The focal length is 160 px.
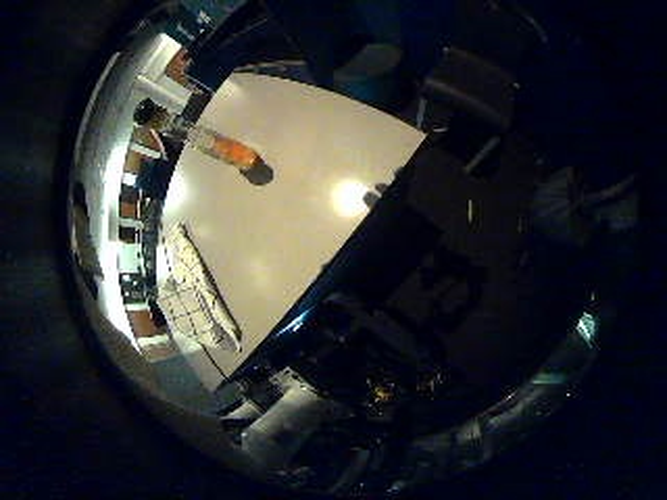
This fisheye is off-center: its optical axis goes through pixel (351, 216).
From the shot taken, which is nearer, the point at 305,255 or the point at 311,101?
the point at 305,255

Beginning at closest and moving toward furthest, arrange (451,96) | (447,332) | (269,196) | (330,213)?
(330,213) < (269,196) < (451,96) < (447,332)

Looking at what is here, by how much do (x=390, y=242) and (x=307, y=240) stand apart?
84.1cm

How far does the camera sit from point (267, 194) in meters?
0.228

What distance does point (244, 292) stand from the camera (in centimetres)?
22.1

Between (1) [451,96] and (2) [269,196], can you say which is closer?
(2) [269,196]

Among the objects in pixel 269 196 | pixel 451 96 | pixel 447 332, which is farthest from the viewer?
pixel 447 332

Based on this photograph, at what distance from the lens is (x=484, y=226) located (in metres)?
0.850

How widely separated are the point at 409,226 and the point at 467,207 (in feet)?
1.386

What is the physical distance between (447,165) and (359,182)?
1025 mm

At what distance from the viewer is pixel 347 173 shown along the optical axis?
0.196 metres

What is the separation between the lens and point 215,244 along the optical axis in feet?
0.847

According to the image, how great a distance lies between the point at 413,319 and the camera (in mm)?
860

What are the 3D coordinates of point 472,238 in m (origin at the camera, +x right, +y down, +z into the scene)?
(0.768, 0.174, 0.860)

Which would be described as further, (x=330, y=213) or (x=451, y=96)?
(x=451, y=96)

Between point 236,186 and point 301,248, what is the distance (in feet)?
0.635

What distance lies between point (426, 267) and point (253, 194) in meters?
0.992

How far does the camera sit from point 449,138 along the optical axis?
959mm

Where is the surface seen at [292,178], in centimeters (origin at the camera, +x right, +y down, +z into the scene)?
(-9.1, -5.0, 21.8)

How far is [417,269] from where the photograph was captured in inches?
35.90

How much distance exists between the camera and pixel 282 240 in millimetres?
210

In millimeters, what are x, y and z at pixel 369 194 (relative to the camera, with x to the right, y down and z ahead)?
(19, -21, 185)

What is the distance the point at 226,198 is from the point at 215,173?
10.0cm
